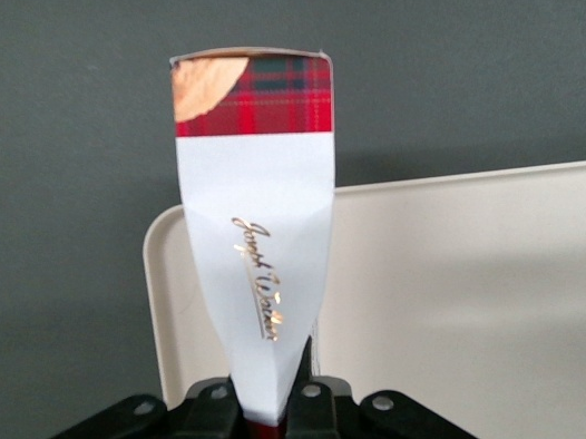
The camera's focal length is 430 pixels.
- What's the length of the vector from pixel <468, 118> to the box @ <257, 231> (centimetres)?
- Roughly 24.0 cm.
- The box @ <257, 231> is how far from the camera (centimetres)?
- Close to 10.5 cm.
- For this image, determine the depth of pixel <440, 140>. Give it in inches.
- 11.7 in.
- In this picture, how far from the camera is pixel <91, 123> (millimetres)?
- I'd estimate 307 mm.
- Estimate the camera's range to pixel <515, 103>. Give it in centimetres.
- It's roughly 29.0 cm from the lens.
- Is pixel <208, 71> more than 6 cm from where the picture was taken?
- yes
